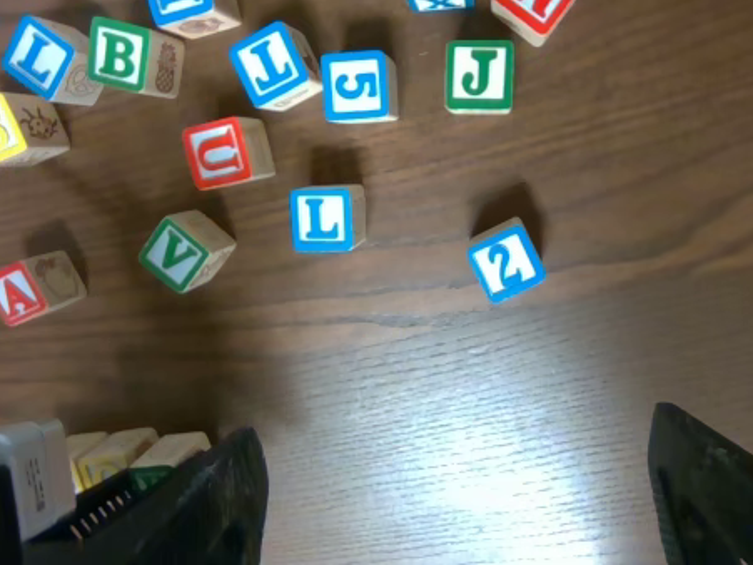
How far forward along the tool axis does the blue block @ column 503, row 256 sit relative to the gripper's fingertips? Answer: Something like 16.4 centimeters.
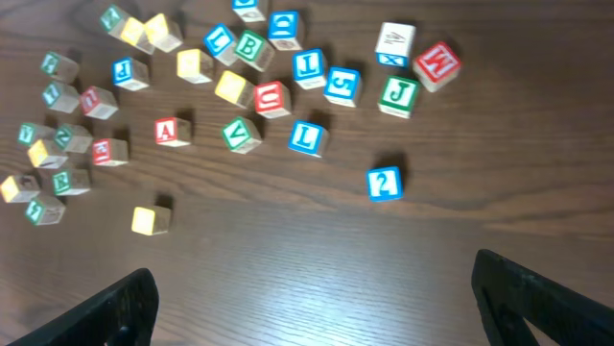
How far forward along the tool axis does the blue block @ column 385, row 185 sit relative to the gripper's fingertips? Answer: Something like 19.0 centimeters.
